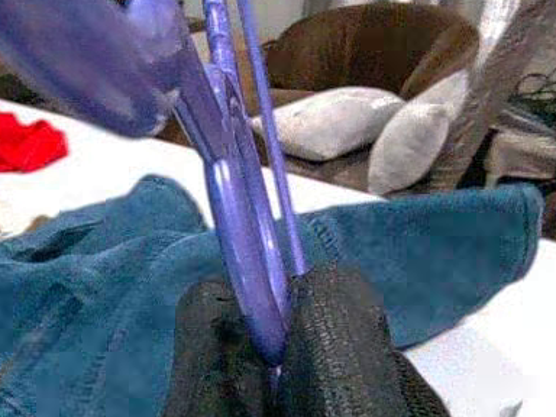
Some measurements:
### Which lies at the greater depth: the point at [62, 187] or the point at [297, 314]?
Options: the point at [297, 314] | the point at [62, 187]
the point at [62, 187]

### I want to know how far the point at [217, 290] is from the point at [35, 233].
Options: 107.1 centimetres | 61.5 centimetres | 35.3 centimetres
35.3 centimetres

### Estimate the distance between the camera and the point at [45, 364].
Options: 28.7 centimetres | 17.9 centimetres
28.7 centimetres

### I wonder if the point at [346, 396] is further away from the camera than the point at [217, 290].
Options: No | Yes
No

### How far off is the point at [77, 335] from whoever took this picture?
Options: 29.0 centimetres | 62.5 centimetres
29.0 centimetres

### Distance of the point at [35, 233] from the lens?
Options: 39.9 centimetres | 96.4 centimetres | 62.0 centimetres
39.9 centimetres

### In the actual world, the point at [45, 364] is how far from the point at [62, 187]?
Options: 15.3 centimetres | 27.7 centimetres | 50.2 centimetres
27.7 centimetres

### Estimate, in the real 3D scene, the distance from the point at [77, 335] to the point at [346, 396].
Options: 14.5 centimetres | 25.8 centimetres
25.8 centimetres

